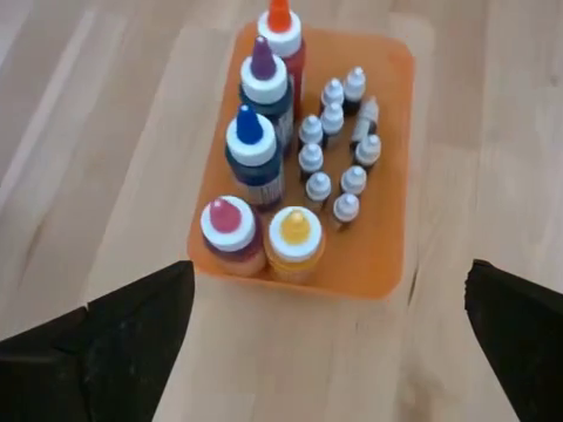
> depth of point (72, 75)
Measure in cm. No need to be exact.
35 cm.
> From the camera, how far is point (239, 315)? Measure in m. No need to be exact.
0.28 m.
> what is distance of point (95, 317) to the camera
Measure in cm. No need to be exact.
7 cm.
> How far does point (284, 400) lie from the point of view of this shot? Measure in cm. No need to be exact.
26 cm.
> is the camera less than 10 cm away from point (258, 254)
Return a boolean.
False
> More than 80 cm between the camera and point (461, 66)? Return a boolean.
False
